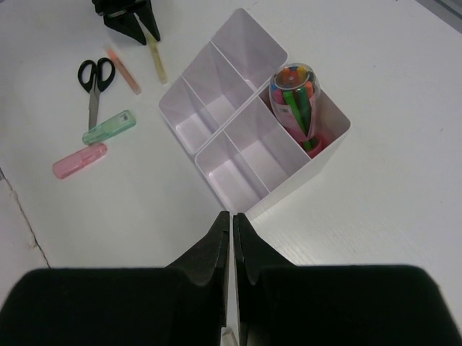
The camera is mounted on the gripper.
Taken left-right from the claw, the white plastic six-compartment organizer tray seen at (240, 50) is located 0.01 m right.
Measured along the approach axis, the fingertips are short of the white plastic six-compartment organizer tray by 0.29 m.
